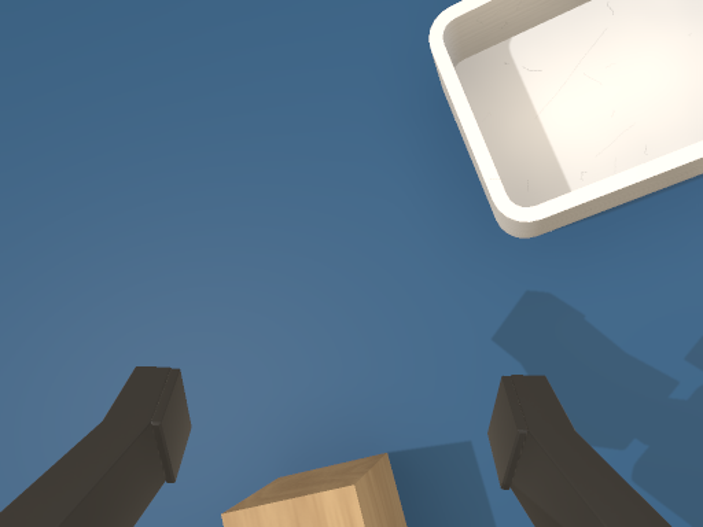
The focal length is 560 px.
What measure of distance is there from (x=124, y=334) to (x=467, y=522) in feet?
0.636

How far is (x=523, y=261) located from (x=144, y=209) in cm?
19.7

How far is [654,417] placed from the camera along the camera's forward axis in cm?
22.5

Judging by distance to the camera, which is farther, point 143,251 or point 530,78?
point 143,251

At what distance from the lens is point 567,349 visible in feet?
0.778

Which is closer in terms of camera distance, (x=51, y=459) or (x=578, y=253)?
(x=578, y=253)

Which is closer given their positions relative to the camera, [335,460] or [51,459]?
[335,460]

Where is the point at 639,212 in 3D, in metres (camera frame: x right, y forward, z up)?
(0.120, 0.235, 0.022)

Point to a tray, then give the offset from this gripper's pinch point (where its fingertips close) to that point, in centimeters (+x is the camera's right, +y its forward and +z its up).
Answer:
[573,102], offset (9.9, 10.0, 10.6)

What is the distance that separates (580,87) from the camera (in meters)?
0.244

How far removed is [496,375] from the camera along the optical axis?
9.60 inches

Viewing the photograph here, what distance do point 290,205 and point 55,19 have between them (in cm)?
19.5

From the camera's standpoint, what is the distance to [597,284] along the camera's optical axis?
237 mm

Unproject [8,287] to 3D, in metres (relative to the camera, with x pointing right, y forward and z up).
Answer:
(-0.197, 0.323, -0.014)

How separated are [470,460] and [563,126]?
150 mm

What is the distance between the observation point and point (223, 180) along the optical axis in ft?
0.958

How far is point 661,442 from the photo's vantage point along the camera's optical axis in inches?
8.81

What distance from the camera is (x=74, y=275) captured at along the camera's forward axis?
1.021ft
